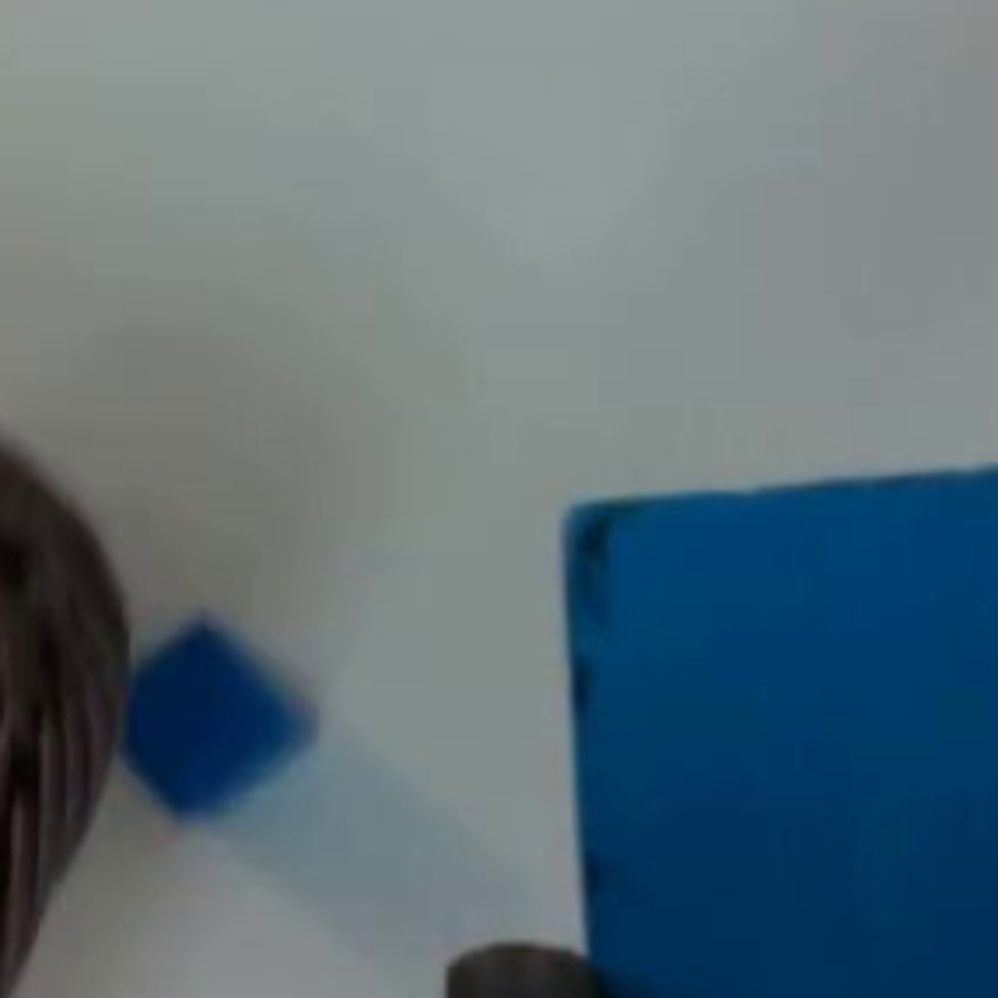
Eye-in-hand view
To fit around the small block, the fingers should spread 0.033 metres.
